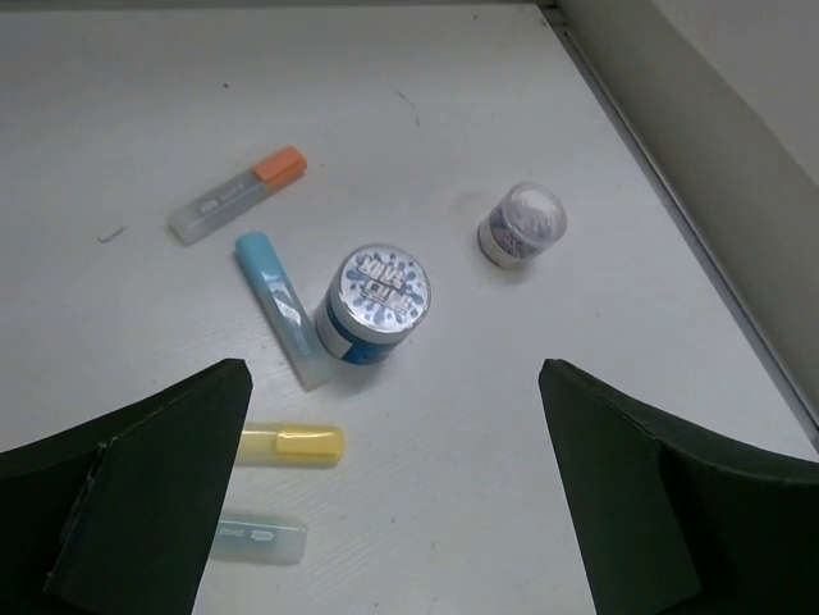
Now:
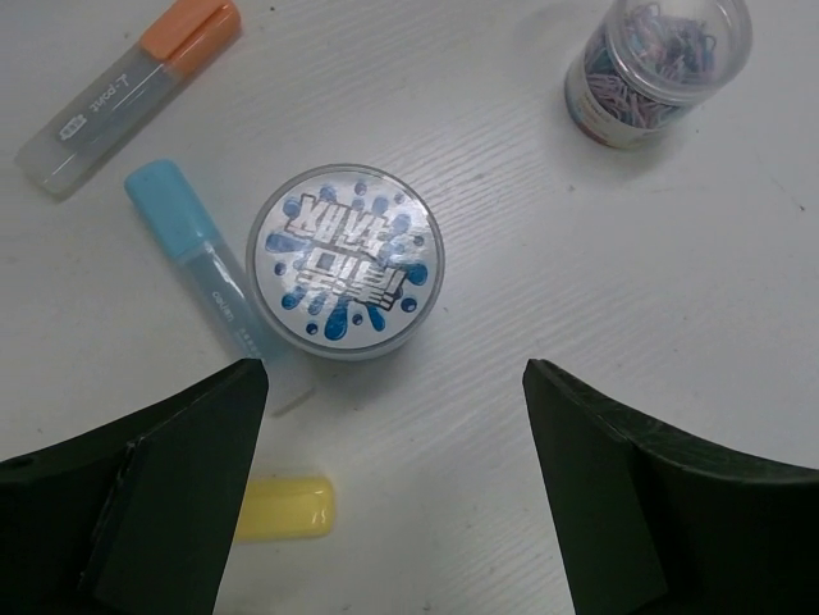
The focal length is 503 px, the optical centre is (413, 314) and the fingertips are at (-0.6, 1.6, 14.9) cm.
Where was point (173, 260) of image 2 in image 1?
[258, 288]
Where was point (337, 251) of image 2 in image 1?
[380, 283]
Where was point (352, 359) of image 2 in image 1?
[381, 341]
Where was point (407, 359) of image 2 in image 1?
[388, 368]
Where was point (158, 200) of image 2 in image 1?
[255, 253]
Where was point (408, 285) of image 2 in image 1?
[414, 304]
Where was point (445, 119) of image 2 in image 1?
[415, 238]
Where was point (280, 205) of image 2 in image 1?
[354, 258]
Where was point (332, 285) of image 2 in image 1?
[377, 298]
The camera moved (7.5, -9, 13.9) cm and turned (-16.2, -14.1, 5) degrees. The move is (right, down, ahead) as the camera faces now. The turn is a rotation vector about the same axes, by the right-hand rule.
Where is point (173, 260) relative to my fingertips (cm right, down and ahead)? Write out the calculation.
In image 1: (258, 288)
Lens distortion: small
With the camera's turn undone = (258, 288) rotated by (16.2, 14.1, -5) degrees = (375, 152)
Disparity in x = 375 - 173 = 202 px
Pixels from centre = 375 - 413 = -38 px
Depth = (focal length · move right - pixels from centre · move ahead) / disparity = (503 · 7.5 - (-38) · 13.9) / 202 = (3772.5 - (-528.2)) / 202 = 4300.7 / 202 = 21.3 cm
Right of the camera = (x - centre x) · depth / focal length = (173 - 413) · 21.3 / 503 = -10.2 cm
Down from the camera = (y - centre y) · depth / focal length = (260 - 314) · 21.3 / 503 = -2.3 cm
Offset = (right, down, depth) - fingertips = (-10.2, -2.3, 21.3) - (-0.6, 1.6, 14.9) = (-9.6, -3.9, 6.4) cm
Would the fingertips close on that exact spot? no
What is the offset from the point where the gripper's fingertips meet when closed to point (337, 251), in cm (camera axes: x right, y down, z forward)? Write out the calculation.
In image 1: (380, 283)
Lens distortion: small
With the camera's turn undone = (380, 283) rotated by (16.2, 14.1, -5) degrees = (498, 129)
Disparity in x = 498 - 337 = 161 px
Pixels from centre = 498 - 413 = 85 px
Depth = (focal length · move right - pixels from centre · move ahead) / disparity = (503 · 7.5 - 85 · 13.9) / 161 = (3772.5 - 1181.5) / 161 = 2591 / 161 = 16.1 cm
Right of the camera = (x - centre x) · depth / focal length = (337 - 413) · 16.1 / 503 = -2.4 cm
Down from the camera = (y - centre y) · depth / focal length = (251 - 314) · 16.1 / 503 = -2.0 cm
Offset = (right, down, depth) - fingertips = (-2.4, -2.0, 16.1) - (-0.6, 1.6, 14.9) = (-1.8, -3.6, 1.2) cm
Would the fingertips close on that exact spot? no
